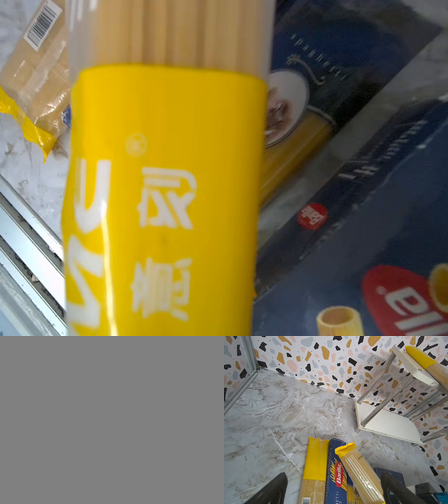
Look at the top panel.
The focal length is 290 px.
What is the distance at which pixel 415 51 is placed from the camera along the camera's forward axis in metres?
0.200

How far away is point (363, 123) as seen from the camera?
0.723 ft

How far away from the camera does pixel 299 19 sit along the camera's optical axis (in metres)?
0.196

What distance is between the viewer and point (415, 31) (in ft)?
0.648

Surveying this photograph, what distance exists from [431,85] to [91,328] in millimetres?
241

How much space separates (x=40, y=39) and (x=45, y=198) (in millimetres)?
132

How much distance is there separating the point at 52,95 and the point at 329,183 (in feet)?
0.702

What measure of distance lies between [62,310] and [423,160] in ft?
0.927

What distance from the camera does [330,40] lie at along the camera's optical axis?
19.5cm

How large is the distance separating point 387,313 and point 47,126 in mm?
241

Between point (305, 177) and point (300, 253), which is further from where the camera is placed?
point (305, 177)

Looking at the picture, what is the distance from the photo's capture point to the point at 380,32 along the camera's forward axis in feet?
0.637

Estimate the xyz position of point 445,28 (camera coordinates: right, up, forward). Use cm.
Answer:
(13.9, 8.6, 21.6)

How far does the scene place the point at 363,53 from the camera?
195 millimetres

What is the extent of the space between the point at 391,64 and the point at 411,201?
87 mm

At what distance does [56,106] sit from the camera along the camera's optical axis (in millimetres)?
205

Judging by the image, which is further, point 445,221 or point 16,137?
point 16,137

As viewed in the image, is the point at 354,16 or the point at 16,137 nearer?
the point at 354,16

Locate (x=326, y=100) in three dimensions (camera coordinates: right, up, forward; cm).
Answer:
(6.2, 4.1, 19.7)

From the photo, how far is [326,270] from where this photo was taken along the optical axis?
0.521ft

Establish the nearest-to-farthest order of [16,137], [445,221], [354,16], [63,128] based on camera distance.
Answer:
1. [445,221]
2. [354,16]
3. [63,128]
4. [16,137]

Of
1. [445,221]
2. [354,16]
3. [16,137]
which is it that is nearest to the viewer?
[445,221]

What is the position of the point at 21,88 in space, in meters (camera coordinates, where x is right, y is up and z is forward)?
(-0.167, 0.062, 0.204)
